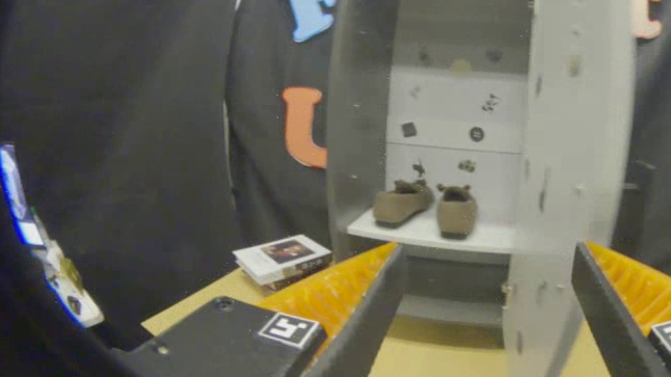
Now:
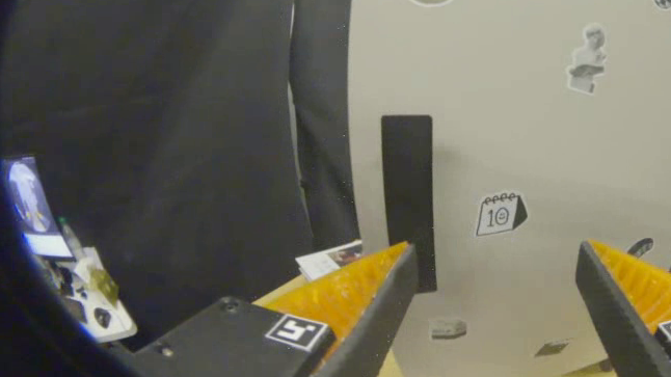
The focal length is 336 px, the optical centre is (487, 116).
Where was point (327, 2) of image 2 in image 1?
[263, 25]
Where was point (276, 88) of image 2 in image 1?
[213, 101]
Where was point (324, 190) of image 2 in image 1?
[251, 196]
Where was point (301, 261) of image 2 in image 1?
[238, 254]
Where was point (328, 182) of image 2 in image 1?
[254, 188]
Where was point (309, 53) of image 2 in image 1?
[242, 70]
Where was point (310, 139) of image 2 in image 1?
[239, 149]
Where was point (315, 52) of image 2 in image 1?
[248, 70]
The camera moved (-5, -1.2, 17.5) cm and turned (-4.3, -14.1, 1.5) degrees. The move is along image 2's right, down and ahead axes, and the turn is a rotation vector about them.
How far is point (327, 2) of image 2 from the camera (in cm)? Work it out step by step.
Match in image 1: (263, 25)
Lens distortion: too large to triangulate
Estimated depth ≈ 107.7 cm
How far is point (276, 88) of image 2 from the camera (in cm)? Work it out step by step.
Match in image 1: (213, 101)
Lens distortion: too large to triangulate
Estimated depth ≈ 100.8 cm
